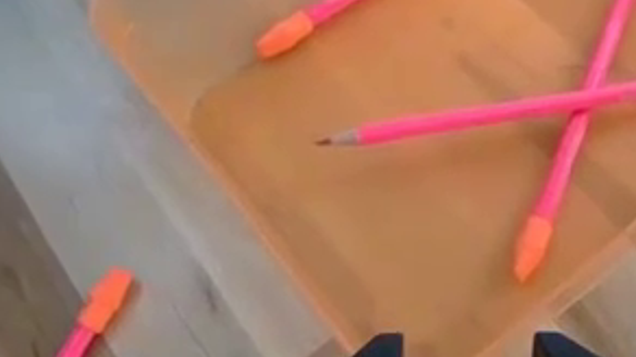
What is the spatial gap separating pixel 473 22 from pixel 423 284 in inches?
4.89

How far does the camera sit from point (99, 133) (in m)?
0.319

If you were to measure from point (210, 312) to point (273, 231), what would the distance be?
39 millimetres

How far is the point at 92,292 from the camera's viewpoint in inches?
10.97

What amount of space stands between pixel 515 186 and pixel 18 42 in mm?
238

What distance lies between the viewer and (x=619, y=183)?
0.263m

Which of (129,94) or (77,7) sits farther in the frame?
(77,7)

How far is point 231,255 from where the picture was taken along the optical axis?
279 mm

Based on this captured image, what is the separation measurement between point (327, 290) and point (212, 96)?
0.105 metres

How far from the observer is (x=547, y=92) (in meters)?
0.289

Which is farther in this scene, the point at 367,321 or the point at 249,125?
the point at 249,125

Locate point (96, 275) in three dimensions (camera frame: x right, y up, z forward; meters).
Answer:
(-0.085, -0.038, 0.285)

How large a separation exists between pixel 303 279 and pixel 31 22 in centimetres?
19.0

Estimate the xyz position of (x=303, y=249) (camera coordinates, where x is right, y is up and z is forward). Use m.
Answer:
(-0.005, -0.028, 0.275)

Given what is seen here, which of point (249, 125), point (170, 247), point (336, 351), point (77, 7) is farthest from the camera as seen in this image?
point (77, 7)

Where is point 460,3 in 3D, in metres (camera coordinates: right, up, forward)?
(0.065, 0.078, 0.319)

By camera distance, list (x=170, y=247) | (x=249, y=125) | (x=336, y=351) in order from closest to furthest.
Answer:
(x=336, y=351) → (x=170, y=247) → (x=249, y=125)

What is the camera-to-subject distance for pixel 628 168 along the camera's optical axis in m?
0.265

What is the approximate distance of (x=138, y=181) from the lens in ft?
0.994

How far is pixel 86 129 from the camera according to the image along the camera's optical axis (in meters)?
0.321

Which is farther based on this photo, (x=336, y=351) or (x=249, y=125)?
(x=249, y=125)

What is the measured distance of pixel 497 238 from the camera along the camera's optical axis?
26.2 centimetres

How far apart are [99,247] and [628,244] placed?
20.6cm
